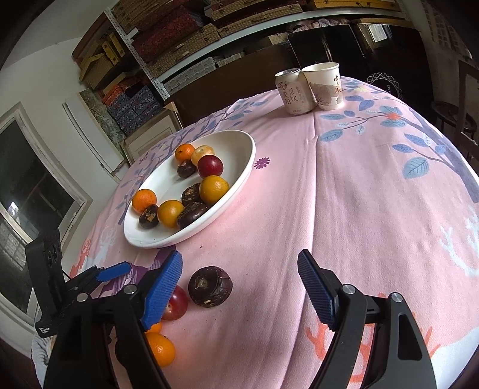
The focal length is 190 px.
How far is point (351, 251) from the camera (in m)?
0.13
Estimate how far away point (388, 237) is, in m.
0.11
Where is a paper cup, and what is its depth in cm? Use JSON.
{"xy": [323, 77], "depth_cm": 23.5}
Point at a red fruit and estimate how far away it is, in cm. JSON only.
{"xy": [210, 165], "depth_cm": 26.2}
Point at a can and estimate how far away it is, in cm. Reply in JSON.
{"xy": [292, 83], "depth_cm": 27.6}
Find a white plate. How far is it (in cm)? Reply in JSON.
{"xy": [235, 147], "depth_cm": 30.4}
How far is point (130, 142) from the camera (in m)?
1.29
